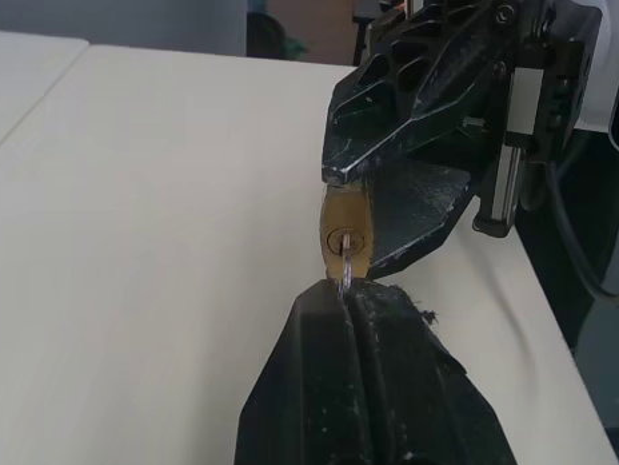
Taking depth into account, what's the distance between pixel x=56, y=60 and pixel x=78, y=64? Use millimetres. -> 29
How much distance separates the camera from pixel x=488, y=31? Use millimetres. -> 135
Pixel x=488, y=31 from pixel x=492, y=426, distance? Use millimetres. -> 105
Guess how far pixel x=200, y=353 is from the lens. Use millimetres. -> 264
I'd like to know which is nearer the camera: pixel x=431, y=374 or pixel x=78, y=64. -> pixel x=431, y=374
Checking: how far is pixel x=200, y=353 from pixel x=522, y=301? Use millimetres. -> 186
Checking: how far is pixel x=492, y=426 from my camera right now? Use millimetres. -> 65
